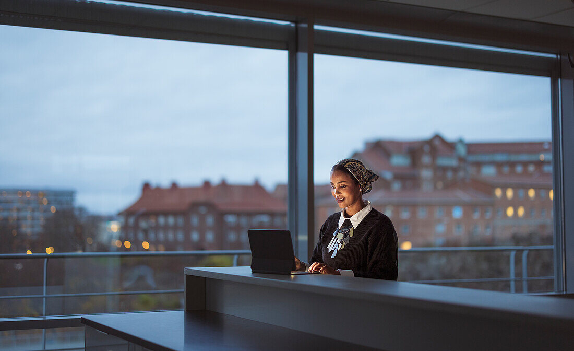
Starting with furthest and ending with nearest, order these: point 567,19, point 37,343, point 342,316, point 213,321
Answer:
point 567,19
point 37,343
point 213,321
point 342,316

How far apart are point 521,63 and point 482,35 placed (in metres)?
0.74

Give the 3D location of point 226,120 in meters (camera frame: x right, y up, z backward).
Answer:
(-0.49, 0.44, -4.63)

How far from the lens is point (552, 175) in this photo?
19.2 ft

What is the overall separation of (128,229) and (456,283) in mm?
3083

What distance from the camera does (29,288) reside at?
4.10 meters

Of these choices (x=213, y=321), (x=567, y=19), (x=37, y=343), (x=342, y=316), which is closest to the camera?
(x=342, y=316)

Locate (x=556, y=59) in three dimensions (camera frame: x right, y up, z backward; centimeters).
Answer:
(281, 121, -594)

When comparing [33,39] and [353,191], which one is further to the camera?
[33,39]

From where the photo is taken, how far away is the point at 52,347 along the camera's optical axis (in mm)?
4117

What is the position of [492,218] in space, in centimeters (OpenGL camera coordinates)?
(202, -42, -562)

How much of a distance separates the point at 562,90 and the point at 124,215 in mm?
4544

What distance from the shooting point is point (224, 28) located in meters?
4.64

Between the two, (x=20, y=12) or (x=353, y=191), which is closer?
(x=353, y=191)

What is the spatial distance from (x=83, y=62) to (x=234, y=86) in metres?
1.17

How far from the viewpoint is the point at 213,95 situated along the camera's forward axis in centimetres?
461

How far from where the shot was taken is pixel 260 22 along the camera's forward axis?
15.4ft

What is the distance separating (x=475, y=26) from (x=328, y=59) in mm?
1455

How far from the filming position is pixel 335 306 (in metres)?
2.05

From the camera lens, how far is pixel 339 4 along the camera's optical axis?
4.61 m

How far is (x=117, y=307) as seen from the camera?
14.1 feet

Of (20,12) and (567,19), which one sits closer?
(20,12)

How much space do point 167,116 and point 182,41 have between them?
0.62 m
